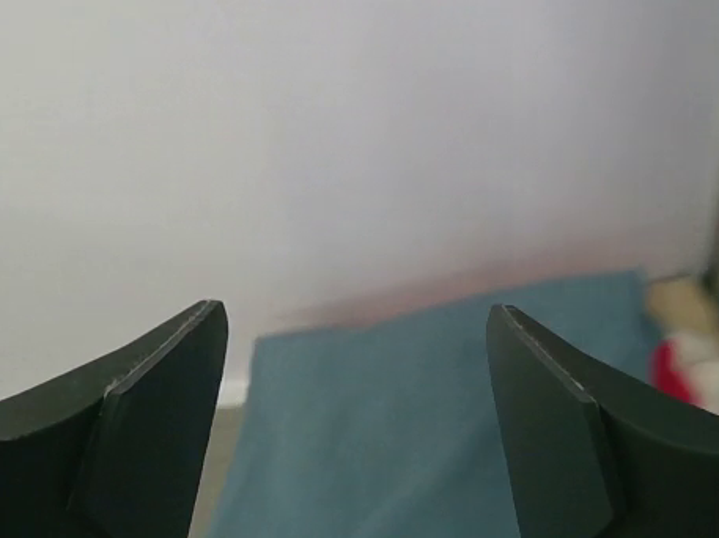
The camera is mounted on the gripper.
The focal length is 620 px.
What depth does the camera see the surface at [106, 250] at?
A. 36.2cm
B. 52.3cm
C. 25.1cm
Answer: A.
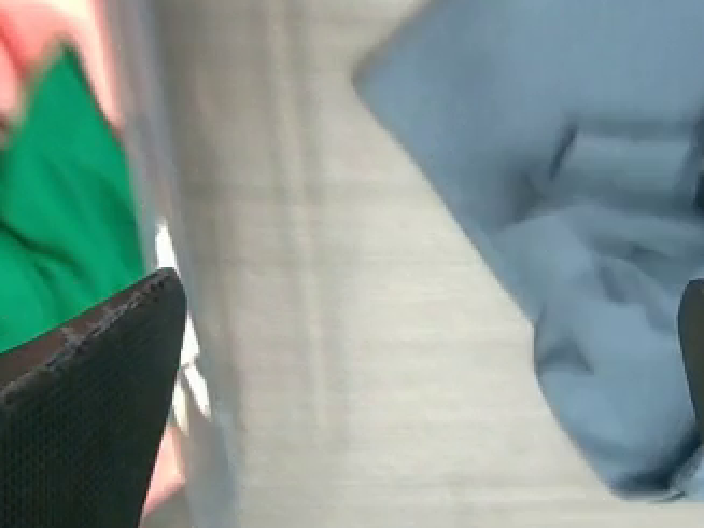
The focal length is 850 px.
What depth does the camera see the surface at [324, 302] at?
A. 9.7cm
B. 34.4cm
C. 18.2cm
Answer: B.
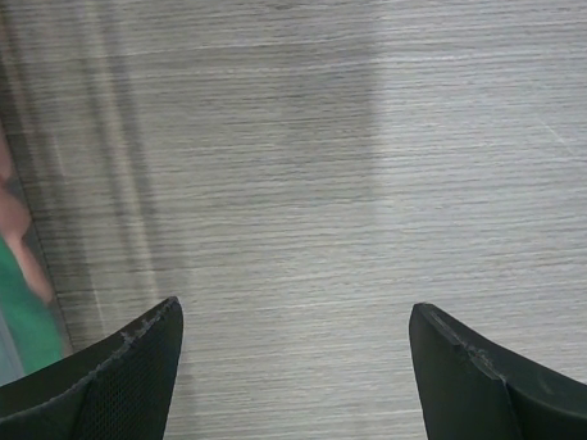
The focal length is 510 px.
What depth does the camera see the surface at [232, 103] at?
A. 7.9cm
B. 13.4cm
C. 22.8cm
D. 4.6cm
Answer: C.
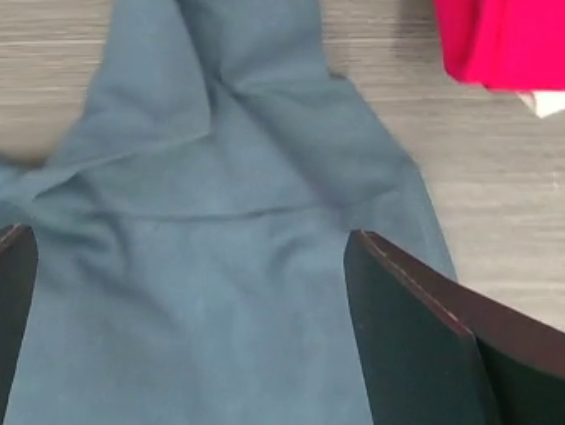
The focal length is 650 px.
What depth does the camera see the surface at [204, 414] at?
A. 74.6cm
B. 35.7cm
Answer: B.
